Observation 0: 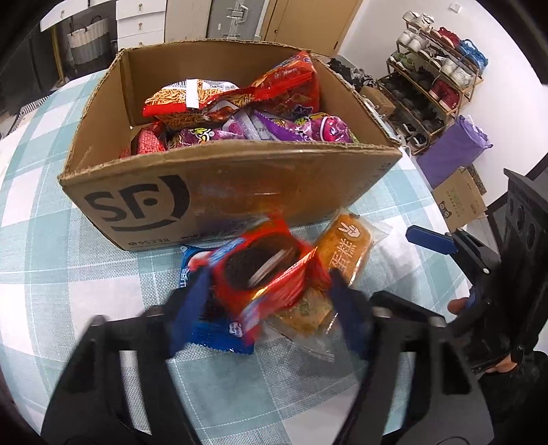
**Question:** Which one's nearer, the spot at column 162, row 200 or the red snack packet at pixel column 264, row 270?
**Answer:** The spot at column 162, row 200.

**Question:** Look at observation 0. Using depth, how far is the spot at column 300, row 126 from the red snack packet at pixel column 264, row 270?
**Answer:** 4.7 in.

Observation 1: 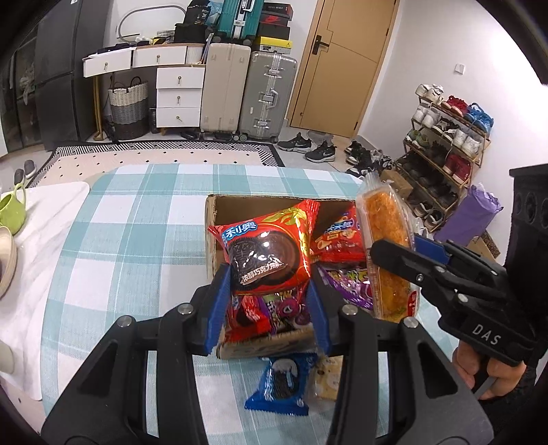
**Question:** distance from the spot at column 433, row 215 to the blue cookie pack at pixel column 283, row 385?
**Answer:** 79.4 in.

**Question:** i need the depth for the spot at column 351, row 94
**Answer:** 101.4 in.

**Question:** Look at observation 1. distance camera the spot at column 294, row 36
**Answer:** 72.3 in.

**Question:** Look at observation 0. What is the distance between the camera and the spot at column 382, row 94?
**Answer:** 59.0 in.

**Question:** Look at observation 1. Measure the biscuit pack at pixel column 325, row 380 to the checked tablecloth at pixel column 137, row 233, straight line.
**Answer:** 15.5 in.

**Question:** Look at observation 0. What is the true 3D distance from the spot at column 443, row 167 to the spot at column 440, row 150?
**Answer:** 5.8 in.

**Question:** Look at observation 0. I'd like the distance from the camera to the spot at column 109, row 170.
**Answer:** 2.9 in.

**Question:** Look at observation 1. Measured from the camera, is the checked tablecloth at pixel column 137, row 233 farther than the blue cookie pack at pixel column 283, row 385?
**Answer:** Yes.

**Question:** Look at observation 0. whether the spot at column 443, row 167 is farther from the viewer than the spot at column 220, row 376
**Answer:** Yes.

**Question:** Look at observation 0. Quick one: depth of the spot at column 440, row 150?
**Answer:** 47.2 in.

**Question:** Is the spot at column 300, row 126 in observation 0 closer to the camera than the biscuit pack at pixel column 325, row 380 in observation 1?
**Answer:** Yes.

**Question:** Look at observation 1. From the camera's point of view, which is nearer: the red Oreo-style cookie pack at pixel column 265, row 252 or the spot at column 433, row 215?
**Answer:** The red Oreo-style cookie pack at pixel column 265, row 252.

